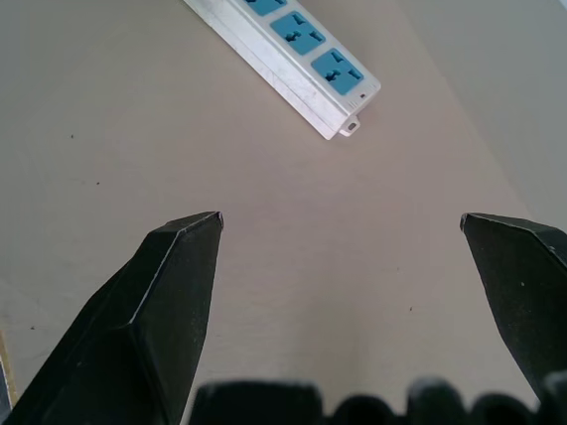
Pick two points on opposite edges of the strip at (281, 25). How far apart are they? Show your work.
True size: about 5.9 cm
Edge pixels: (248, 60), (301, 6)
Apparent size = sqrt((301 - 248)^2 + (60 - 6)^2) = 76 px
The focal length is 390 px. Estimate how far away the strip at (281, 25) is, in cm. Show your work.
Distance = focal length * true size / apparent size = 390 * 5.9 / 76 = 30.3 cm
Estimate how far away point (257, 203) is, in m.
0.260
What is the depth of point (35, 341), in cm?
17.8
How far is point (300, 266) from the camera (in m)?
0.254
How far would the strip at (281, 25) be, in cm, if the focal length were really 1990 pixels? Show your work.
Distance = focal length * true size / apparent size = 1990 * 5.9 / 76 = 154.5 cm
